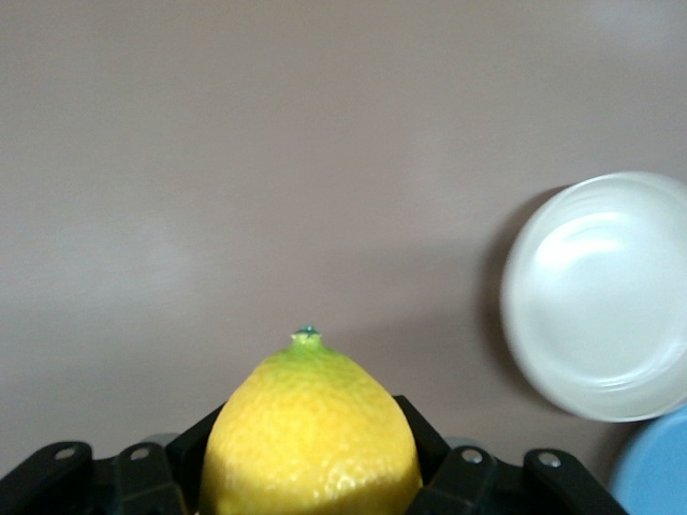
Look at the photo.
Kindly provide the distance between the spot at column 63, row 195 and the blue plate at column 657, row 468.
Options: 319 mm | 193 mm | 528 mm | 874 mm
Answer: 528 mm
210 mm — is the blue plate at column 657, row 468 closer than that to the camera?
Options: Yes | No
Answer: No
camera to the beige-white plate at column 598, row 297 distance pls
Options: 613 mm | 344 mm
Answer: 344 mm
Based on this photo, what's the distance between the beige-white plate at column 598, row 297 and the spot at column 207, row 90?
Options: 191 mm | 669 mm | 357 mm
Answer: 357 mm
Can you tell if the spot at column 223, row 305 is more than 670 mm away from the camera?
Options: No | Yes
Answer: No
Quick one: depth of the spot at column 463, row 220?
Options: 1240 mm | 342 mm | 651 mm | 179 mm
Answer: 342 mm
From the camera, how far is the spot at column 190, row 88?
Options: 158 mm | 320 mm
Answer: 320 mm
